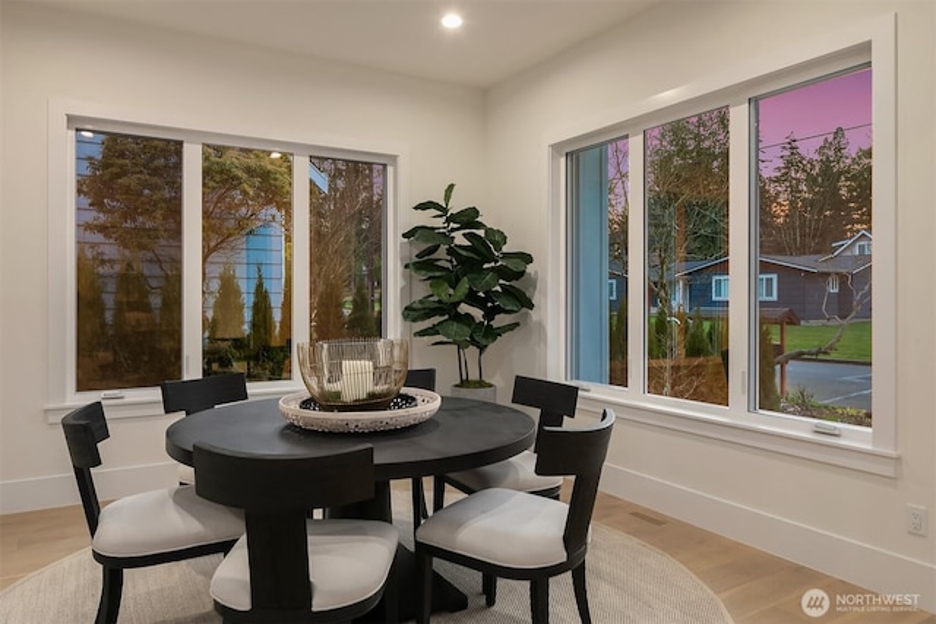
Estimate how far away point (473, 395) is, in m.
4.457
